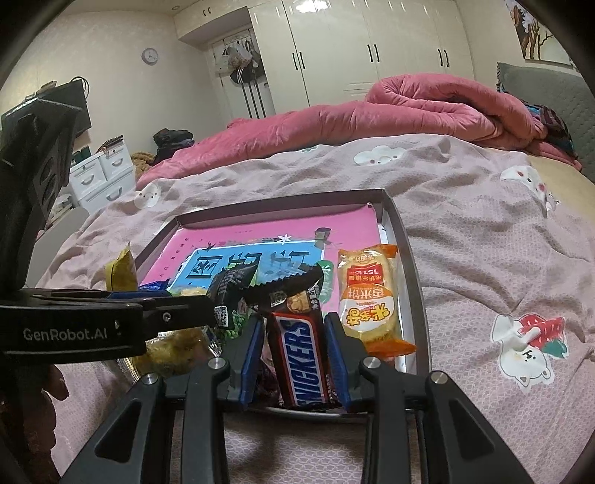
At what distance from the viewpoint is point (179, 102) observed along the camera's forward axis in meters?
1.94

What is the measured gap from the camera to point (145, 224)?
1.284 ft

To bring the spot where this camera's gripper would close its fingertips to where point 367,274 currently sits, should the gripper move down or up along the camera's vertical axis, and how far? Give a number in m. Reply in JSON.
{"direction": "up", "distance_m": 0.027}

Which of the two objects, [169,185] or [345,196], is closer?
[345,196]

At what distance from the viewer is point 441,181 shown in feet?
0.79

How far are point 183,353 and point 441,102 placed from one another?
3.043 ft

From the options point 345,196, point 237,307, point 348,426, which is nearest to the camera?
point 348,426

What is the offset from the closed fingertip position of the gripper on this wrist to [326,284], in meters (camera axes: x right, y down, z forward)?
(0.024, -0.017, 0.056)

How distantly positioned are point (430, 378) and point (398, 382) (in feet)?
0.04

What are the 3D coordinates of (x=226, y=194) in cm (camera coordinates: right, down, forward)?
(-11.6, -11.0, 36.1)

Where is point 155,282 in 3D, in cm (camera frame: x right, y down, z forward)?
(-16.8, 2.7, 23.7)

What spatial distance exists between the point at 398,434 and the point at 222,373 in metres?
0.06

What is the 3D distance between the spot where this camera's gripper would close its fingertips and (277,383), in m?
0.04

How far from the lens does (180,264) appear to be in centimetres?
25.9

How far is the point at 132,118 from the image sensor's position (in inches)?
55.42

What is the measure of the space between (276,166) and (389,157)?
0.696ft

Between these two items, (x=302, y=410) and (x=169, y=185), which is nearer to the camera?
(x=302, y=410)

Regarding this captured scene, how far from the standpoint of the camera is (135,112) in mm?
1413

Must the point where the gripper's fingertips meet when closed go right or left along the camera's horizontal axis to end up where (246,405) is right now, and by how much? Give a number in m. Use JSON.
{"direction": "left", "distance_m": 0.017}

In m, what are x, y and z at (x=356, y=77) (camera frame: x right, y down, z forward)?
(0.633, -1.885, 1.735)

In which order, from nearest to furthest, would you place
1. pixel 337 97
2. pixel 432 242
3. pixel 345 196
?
pixel 432 242 → pixel 345 196 → pixel 337 97

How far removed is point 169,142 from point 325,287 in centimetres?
224.1

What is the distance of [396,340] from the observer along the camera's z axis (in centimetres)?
10.9

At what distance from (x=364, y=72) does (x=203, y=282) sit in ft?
8.40

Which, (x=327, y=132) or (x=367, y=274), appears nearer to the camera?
(x=367, y=274)

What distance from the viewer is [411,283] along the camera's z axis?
141 mm

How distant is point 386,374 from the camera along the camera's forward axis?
6.7cm
